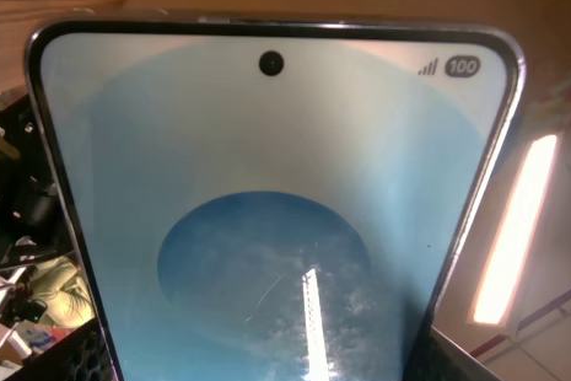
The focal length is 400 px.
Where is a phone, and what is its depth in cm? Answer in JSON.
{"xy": [273, 149], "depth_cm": 6.1}
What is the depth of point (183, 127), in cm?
6.0
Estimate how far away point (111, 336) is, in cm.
8.6
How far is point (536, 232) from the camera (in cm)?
152.8
